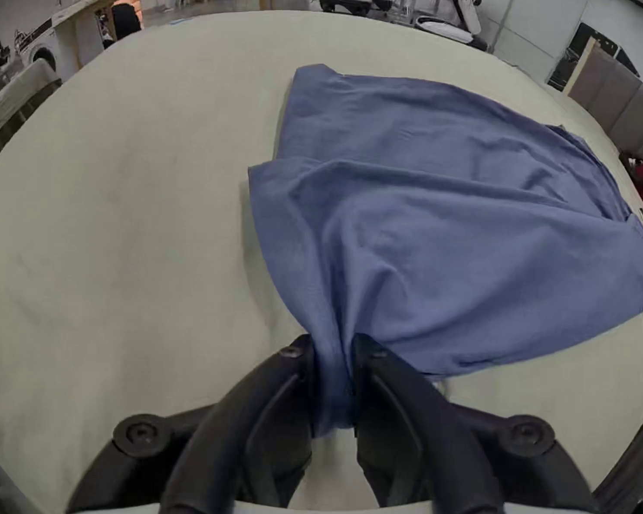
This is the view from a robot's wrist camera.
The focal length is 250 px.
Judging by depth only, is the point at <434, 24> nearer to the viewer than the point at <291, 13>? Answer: no
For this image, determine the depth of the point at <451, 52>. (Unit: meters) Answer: 0.441
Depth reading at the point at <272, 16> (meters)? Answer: 0.462
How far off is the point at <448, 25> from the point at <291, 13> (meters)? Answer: 1.972
